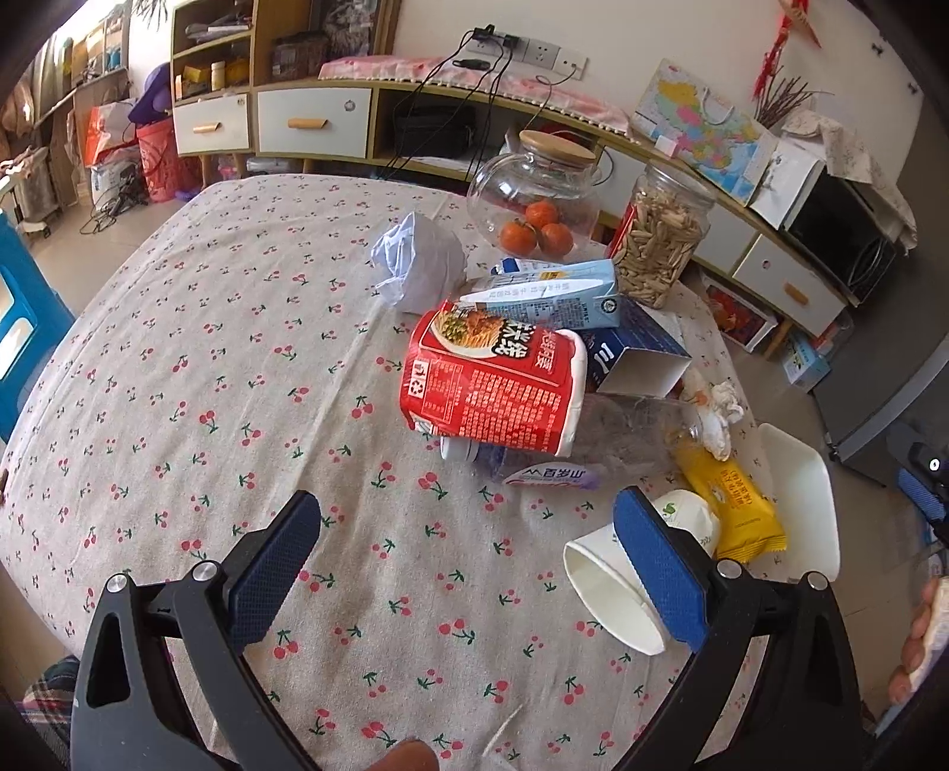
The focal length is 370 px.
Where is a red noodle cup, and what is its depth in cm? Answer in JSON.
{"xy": [486, 378], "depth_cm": 16.4}
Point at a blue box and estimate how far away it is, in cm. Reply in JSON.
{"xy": [630, 360], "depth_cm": 22.2}
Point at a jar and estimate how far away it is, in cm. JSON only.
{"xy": [532, 201], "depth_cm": 33.1}
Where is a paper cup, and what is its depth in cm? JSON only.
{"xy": [637, 630], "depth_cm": 16.6}
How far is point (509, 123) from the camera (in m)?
0.75
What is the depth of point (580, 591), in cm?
18.8
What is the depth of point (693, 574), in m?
0.07
